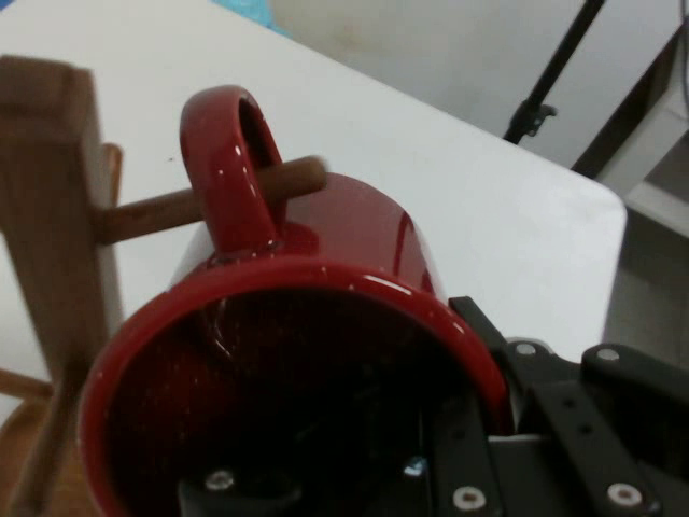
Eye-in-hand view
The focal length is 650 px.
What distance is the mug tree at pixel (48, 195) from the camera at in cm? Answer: It's roughly 14.9 centimetres from the lens.
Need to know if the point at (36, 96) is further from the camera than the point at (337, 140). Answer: Nope
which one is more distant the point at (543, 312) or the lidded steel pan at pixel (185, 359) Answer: This photo doesn't show any lidded steel pan.
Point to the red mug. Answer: (323, 279)
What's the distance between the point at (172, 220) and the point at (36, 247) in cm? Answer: Best guess: 3.4 centimetres.
